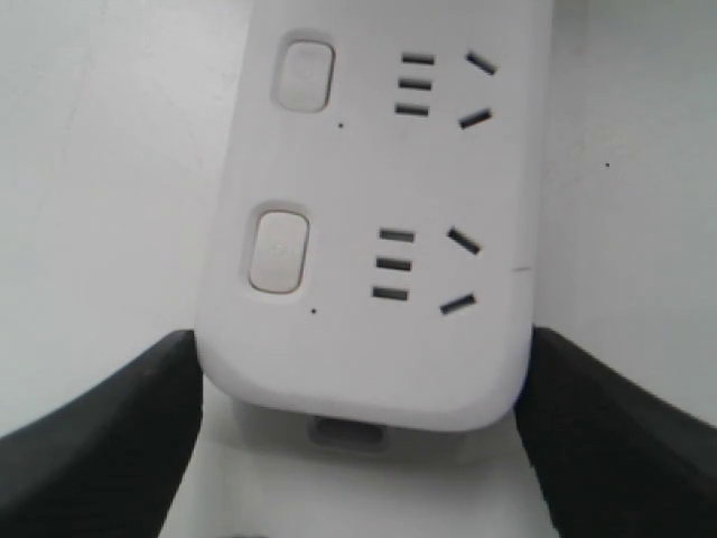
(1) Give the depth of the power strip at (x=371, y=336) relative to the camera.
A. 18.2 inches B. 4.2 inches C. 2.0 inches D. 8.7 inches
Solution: B
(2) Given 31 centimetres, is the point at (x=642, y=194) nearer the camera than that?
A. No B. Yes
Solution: B
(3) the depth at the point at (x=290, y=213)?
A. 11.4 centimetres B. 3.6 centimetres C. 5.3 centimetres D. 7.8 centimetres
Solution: A
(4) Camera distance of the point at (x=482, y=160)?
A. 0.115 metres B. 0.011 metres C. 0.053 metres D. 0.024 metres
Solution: A
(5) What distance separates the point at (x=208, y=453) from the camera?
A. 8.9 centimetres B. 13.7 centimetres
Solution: B
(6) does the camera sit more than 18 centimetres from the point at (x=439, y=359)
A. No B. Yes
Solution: A
